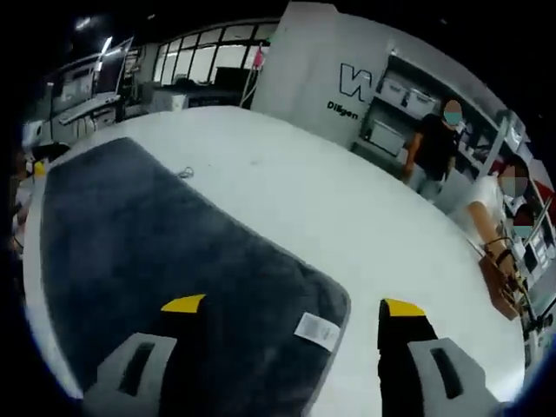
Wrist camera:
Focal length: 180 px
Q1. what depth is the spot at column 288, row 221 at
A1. 11.1 in

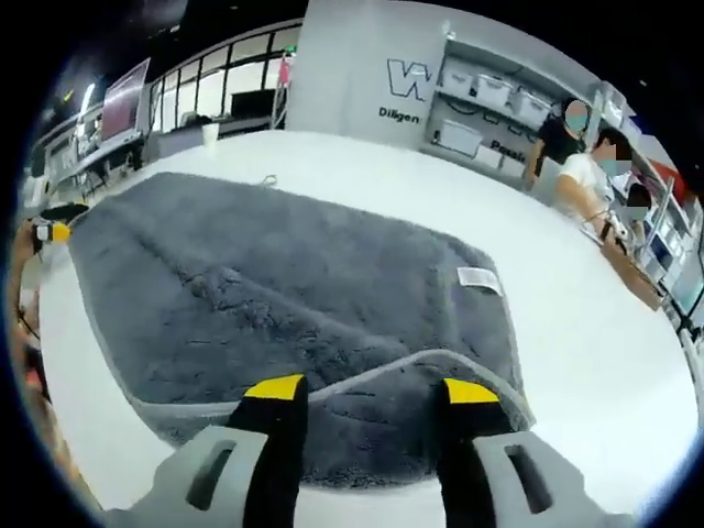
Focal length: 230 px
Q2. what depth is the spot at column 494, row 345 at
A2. 6.2 in

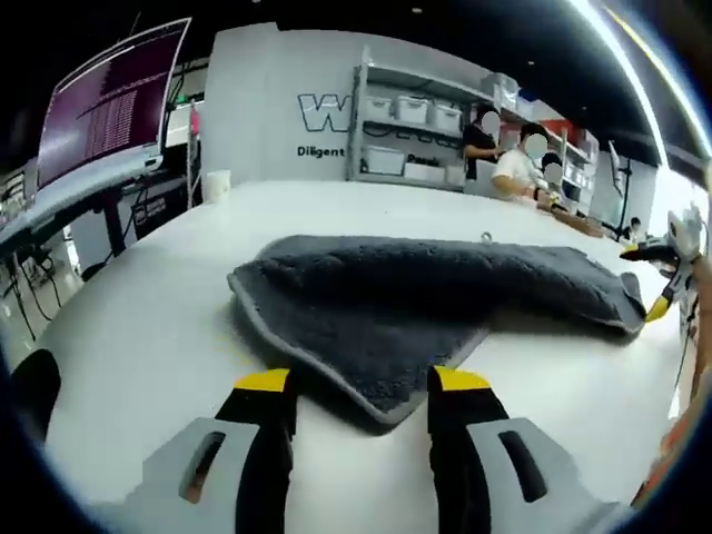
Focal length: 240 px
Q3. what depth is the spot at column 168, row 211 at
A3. 67.9 in

